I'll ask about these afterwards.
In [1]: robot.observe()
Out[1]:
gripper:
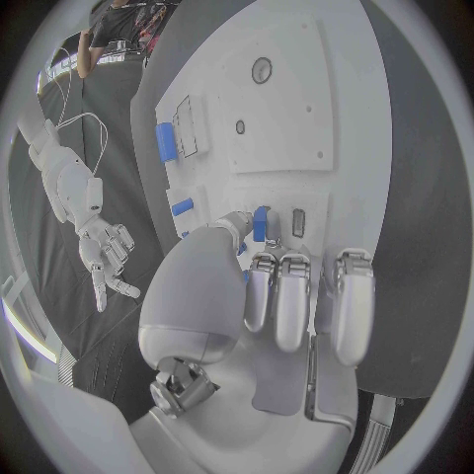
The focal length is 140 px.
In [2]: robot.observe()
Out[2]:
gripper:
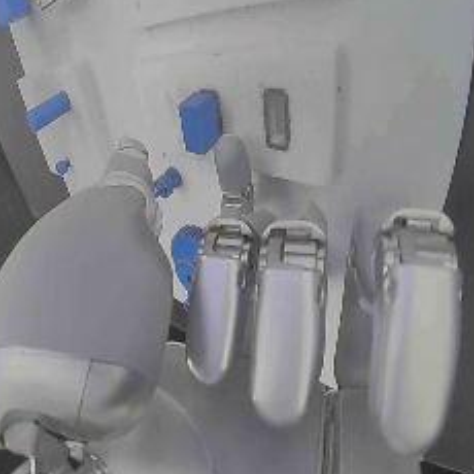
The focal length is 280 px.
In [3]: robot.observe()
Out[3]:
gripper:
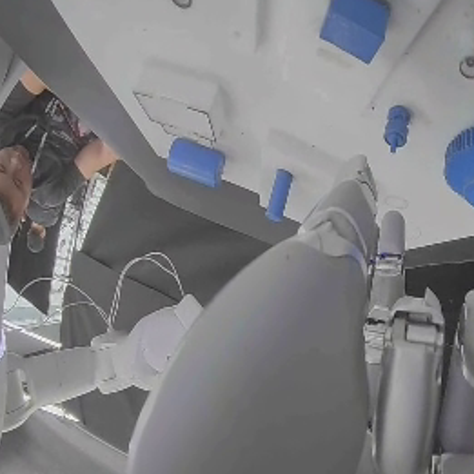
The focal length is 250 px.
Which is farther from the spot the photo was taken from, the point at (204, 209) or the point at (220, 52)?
Between the point at (204, 209) and the point at (220, 52), the more distant from the lens is the point at (204, 209).
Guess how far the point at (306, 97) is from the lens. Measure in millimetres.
From the look of it, the point at (306, 97) is 146 millimetres from the camera.
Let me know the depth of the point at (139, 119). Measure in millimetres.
The point at (139, 119) has a depth from the camera of 279 millimetres.
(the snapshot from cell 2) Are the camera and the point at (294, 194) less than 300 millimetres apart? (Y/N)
Y
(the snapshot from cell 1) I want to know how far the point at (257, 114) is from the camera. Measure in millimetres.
The point at (257, 114) appears at a camera distance of 108 millimetres.
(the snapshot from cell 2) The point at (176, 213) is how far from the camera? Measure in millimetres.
The depth of the point at (176, 213) is 223 millimetres.
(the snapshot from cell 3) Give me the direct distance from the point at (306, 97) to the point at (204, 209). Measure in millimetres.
A straight line from the point at (306, 97) to the point at (204, 209) would be 535 millimetres long.
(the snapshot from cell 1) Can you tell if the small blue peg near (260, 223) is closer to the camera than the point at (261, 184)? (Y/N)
Y
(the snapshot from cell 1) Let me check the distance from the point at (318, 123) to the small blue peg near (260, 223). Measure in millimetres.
The small blue peg near (260, 223) lies at a distance from the point at (318, 123) of about 88 millimetres.
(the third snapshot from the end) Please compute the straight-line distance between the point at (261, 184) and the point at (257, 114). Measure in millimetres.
distance from the point at (261, 184) to the point at (257, 114) is roughly 62 millimetres
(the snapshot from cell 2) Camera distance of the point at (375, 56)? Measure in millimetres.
From the lens, the point at (375, 56) is about 96 millimetres away.
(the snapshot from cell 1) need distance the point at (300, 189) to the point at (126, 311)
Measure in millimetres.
Straight-line distance, the point at (300, 189) to the point at (126, 311): 1477 millimetres.
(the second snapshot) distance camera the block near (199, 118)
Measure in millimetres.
The distance between the lens and the block near (199, 118) is 123 millimetres.
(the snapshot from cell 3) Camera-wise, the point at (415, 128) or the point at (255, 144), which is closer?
Of the two, the point at (415, 128) and the point at (255, 144), the one nearest the camera is the point at (415, 128).
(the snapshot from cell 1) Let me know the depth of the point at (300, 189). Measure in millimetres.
The point at (300, 189) sits 118 millimetres from the camera.
